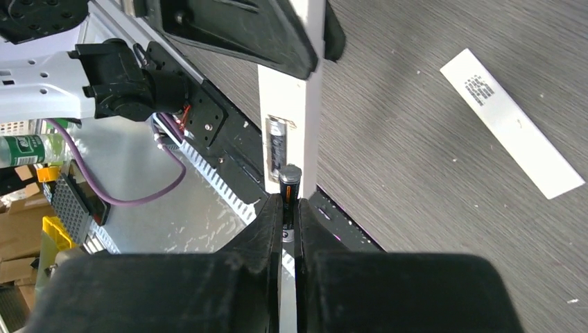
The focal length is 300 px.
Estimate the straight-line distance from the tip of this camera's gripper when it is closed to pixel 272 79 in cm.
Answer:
6.4

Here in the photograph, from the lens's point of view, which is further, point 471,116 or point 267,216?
point 471,116

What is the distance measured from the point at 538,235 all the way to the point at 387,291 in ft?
1.064

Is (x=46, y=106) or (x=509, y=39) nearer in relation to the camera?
(x=509, y=39)

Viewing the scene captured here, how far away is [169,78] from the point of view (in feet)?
1.407

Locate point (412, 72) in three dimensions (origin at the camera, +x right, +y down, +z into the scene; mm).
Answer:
(119, -97, 304)

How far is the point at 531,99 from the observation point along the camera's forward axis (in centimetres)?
25.8

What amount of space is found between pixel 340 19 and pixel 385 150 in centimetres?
15.4

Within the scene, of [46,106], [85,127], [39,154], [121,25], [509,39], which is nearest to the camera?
[509,39]

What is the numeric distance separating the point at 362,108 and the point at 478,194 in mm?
147

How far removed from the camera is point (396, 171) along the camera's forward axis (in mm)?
329

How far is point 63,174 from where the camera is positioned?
0.686 meters

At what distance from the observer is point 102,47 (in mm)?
353

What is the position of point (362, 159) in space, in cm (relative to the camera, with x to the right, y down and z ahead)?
(7.7, -1.0, 34.7)

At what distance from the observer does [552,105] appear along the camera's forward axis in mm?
252

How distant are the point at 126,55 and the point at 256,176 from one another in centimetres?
22.6

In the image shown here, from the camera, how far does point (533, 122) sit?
0.854ft

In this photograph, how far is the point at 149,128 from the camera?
54.1 cm

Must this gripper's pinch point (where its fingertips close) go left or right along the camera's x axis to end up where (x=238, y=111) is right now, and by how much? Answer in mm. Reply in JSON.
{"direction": "left", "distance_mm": 80}

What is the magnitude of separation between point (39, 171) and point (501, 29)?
0.883 meters

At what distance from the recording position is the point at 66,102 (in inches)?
12.76

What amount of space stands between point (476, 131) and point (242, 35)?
24.3cm

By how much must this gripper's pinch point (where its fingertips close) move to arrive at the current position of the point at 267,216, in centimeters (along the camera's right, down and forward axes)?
(-0.7, 0.1, -3.8)

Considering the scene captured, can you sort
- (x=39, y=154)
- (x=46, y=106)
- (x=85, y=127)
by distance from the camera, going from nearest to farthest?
(x=46, y=106) → (x=39, y=154) → (x=85, y=127)

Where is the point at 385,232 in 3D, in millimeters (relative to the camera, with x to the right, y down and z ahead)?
(104, 75, 347)

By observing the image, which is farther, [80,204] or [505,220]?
[80,204]

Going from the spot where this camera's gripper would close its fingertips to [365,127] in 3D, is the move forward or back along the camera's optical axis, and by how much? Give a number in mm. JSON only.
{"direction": "forward", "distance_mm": 189}
